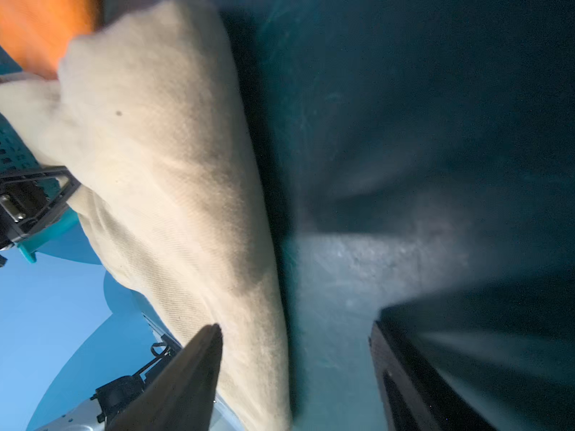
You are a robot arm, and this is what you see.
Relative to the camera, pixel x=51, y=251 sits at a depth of 63.0 centimetres.
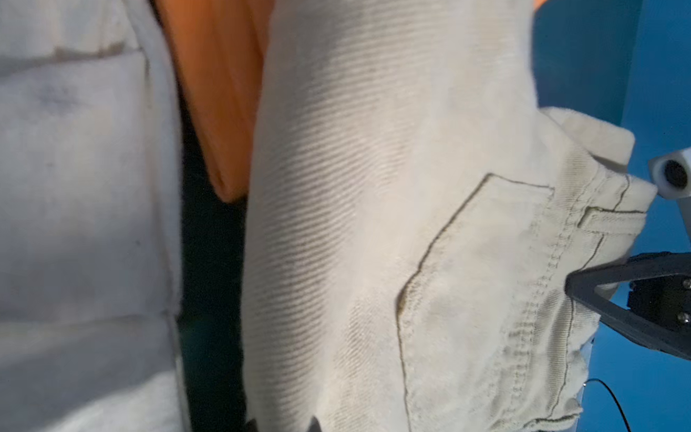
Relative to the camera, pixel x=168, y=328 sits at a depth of 9.5 centimetres.
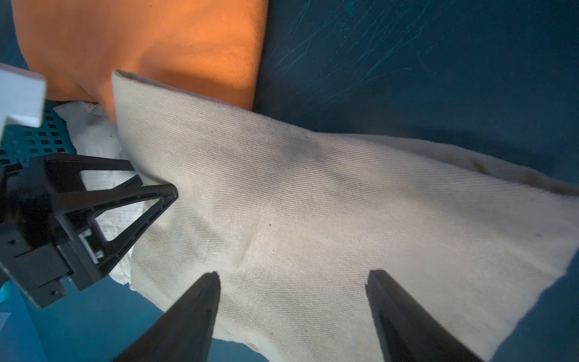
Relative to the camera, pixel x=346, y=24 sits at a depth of 15.0 centimetres.
